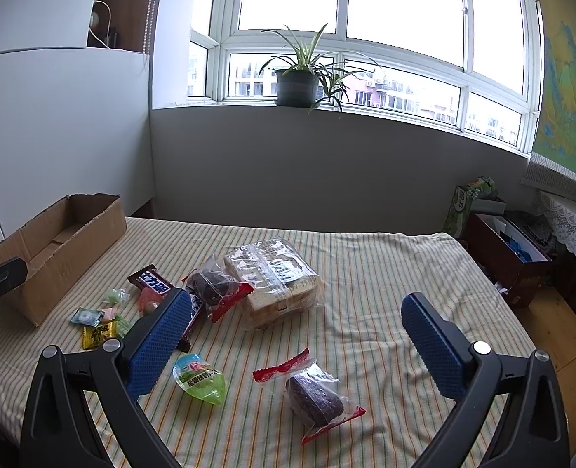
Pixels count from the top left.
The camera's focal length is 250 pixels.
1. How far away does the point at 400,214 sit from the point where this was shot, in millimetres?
Somewhere near 840mm.
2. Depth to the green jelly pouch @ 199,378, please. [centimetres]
That's 17.3cm.
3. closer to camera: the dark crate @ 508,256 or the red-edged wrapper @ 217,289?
The closer one is the red-edged wrapper.
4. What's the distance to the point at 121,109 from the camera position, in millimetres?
553mm, roughly.
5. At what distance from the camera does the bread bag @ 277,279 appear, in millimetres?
Roughly 262mm from the viewpoint.
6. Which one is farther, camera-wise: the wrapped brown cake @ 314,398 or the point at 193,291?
I'd go with the point at 193,291.
